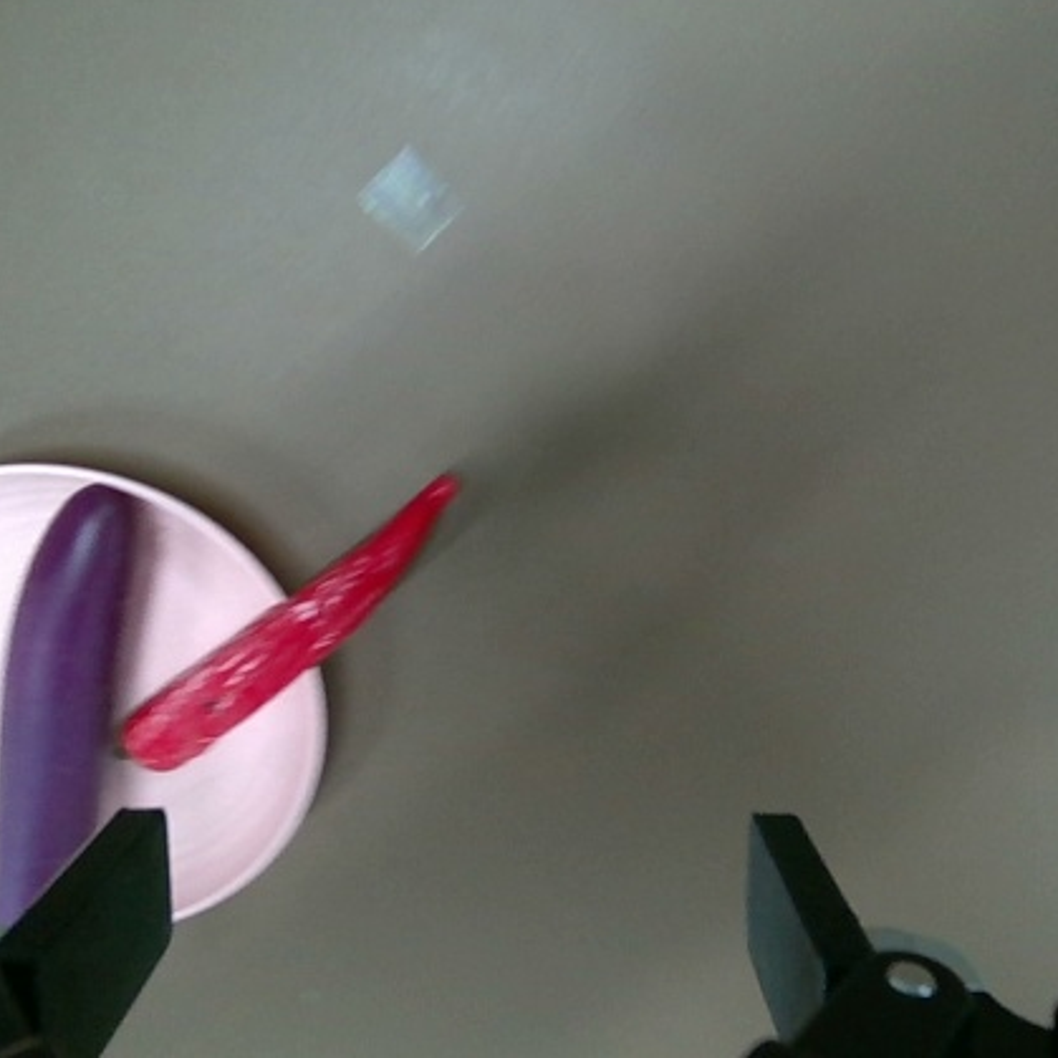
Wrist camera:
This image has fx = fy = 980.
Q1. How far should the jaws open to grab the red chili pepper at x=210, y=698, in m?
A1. The red chili pepper at x=210, y=698 is approximately 0.025 metres in width.

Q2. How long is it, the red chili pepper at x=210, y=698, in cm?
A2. Physically, the red chili pepper at x=210, y=698 is about 14.3 centimetres in length.

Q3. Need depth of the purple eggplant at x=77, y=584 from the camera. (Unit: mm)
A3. From the viewpoint of this photo, the purple eggplant at x=77, y=584 is 346 millimetres away.

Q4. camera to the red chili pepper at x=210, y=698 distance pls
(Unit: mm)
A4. Relative to the camera, the red chili pepper at x=210, y=698 sits at a depth of 360 millimetres.

